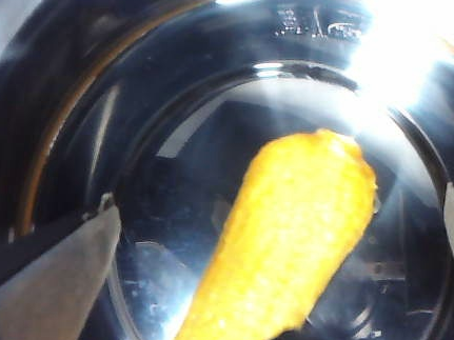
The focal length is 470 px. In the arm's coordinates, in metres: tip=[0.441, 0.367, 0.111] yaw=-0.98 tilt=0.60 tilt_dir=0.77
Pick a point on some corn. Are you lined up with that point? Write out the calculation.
Corn: pixel (283, 254)
Going straight down, the gripper lands at: (285, 207)
Offset right in the image ≈ 0.000 m
Offset up in the image ≈ -0.012 m
Image right, in the arm's axes = (cos(yaw), sin(yaw)) = (cos(-0.98), sin(-0.98)) = (0.557, -0.830)
Image up, in the arm's axes = (-sin(yaw), cos(yaw)) = (0.830, 0.557)
Move = offset right · image right + offset up · image up = 0.000 · (0.557, -0.830) + (-0.012) · (0.830, 0.557) = (-0.010, -0.007) m
New position = tip + move = (0.441, 0.367) + (-0.010, -0.007) = (0.431, 0.360) m
Distance to move = √((-0.010)² + (-0.007)²) = 0.012 m
Lined up (within 0.02 m)? 0.012 < 0.02, so yes
